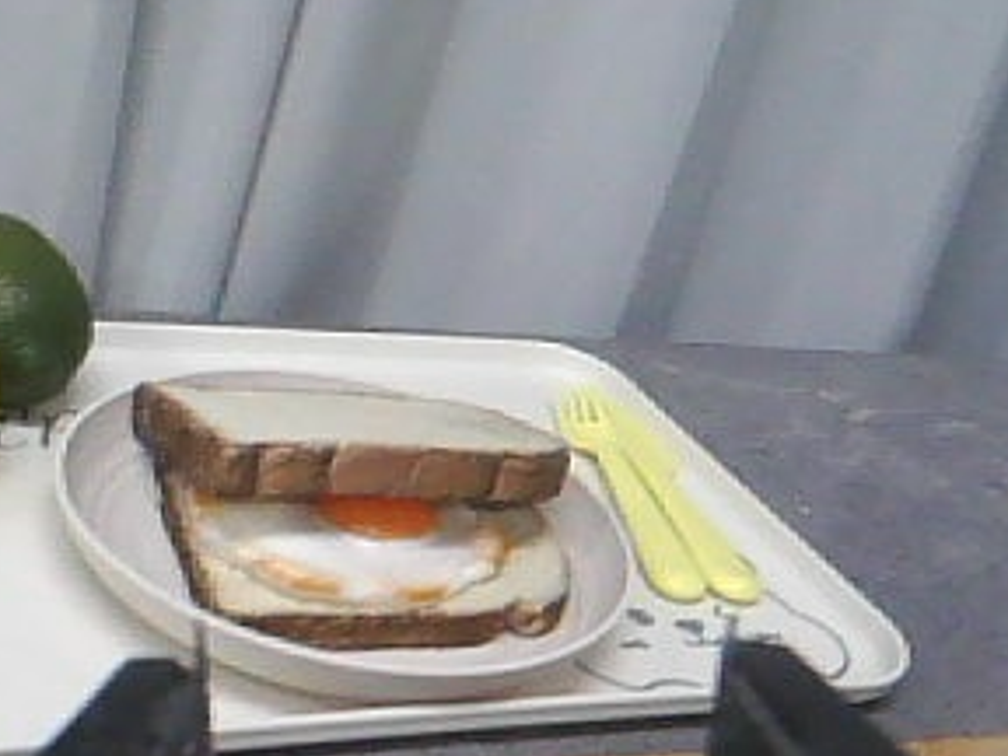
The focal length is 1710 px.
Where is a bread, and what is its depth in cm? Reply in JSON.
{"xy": [243, 442], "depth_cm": 53.6}
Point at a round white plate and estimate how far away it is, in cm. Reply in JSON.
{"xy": [110, 495], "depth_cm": 60.5}
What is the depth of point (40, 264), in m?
0.621
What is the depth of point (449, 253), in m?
0.853
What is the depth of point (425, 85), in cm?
80.7
